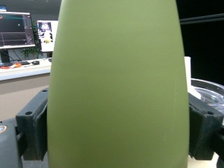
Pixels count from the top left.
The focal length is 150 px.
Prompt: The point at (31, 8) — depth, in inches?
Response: Looks like 157.4 inches.

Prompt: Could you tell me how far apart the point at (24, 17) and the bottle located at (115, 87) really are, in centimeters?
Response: That's roughly 179.2 centimeters.

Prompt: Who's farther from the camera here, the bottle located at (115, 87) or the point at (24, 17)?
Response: The point at (24, 17), I'd say.

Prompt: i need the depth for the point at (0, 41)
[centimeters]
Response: Looks like 137.6 centimeters.

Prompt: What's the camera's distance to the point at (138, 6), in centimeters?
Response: Its depth is about 5.8 centimeters.

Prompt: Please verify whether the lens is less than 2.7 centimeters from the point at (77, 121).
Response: No.

